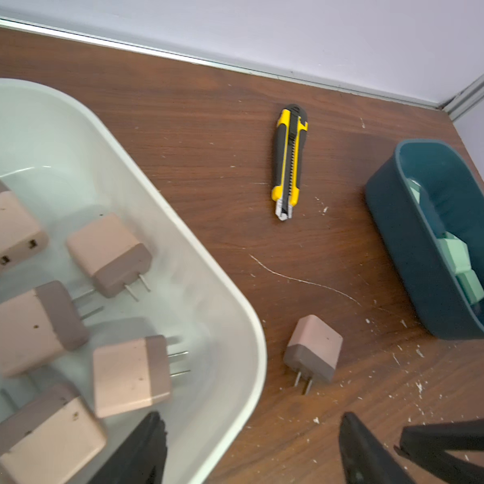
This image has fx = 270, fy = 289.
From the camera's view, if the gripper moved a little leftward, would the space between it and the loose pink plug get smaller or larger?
larger

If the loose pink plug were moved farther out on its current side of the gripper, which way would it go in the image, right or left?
right

